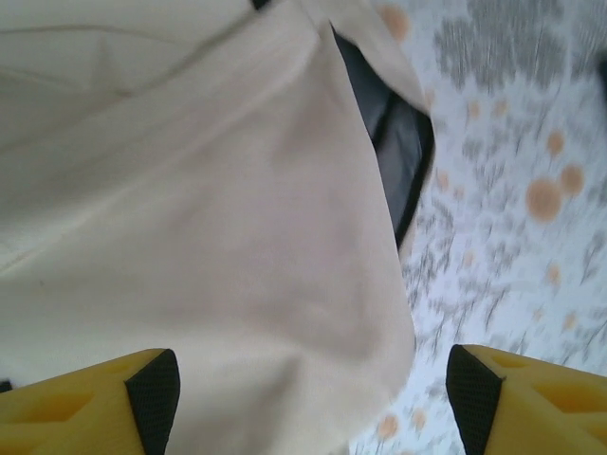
Along the tool axis, the canvas @ (x=191, y=238) sits beyond the tool tip by 104mm.
To reach the canvas @ (x=191, y=238), the hand has to go left.
